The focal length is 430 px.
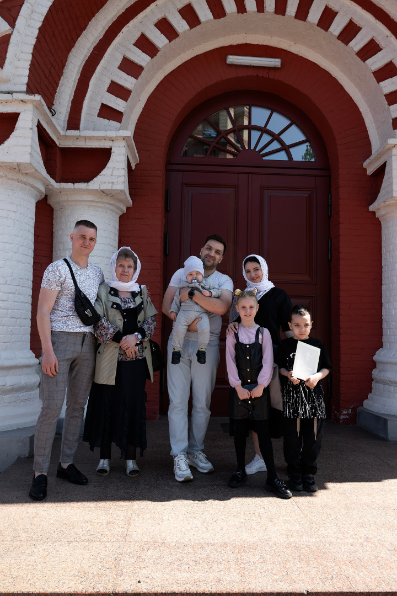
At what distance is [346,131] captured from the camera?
5.25 metres

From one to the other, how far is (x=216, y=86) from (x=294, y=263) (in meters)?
2.41

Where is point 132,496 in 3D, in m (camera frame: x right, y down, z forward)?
(-0.44, 1.30, 2.83)

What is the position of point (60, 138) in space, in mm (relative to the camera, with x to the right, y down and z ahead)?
(-1486, -1712, 4641)

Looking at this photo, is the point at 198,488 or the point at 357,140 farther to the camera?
the point at 357,140

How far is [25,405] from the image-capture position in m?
3.95

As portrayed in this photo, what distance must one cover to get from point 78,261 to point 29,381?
152 centimetres

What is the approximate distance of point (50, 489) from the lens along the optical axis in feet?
9.66

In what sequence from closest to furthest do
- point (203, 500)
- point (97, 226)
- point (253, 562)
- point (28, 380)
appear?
point (253, 562)
point (203, 500)
point (28, 380)
point (97, 226)

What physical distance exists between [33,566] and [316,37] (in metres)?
5.78

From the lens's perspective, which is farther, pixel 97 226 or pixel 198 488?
pixel 97 226

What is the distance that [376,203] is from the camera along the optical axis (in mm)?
4938

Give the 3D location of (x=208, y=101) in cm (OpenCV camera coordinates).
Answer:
(13, -254, 557)

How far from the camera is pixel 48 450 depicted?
2938 mm

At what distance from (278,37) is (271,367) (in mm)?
4306

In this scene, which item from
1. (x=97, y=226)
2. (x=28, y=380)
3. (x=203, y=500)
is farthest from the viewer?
(x=97, y=226)

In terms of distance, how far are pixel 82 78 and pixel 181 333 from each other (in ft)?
11.1

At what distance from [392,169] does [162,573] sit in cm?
440

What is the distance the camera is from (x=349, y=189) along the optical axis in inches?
204

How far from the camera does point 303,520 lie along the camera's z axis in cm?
253

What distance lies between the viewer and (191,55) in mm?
5277

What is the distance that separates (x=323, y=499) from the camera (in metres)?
2.86

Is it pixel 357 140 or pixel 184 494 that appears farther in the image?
pixel 357 140
